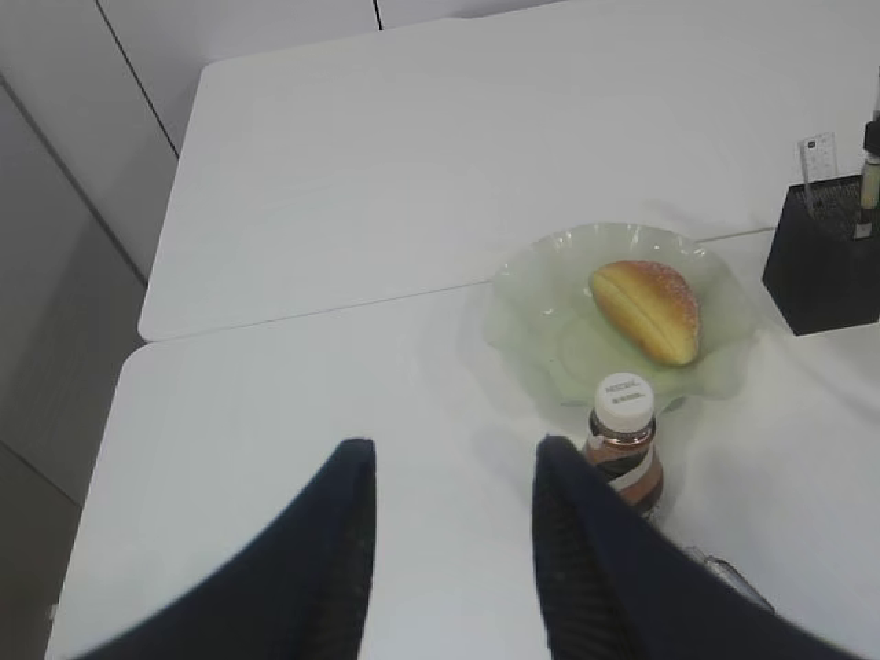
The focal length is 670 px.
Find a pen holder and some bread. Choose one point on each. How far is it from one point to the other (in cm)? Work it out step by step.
Pen holder: pixel (820, 271), depth ≈ 52.9 cm
Bread: pixel (646, 299), depth ≈ 55.8 cm
Difference in the image plane ≈ 12.6 cm
Depth difference = 55.8 - 52.9 = 2.9 cm
Total distance = √(difference in the image plane² + depth difference²) = √(12.6² + 2.9²) = 12.9 cm
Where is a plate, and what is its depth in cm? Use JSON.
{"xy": [547, 329], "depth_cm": 61.7}
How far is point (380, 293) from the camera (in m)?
0.691
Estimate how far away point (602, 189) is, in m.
0.750
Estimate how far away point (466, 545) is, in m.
0.497
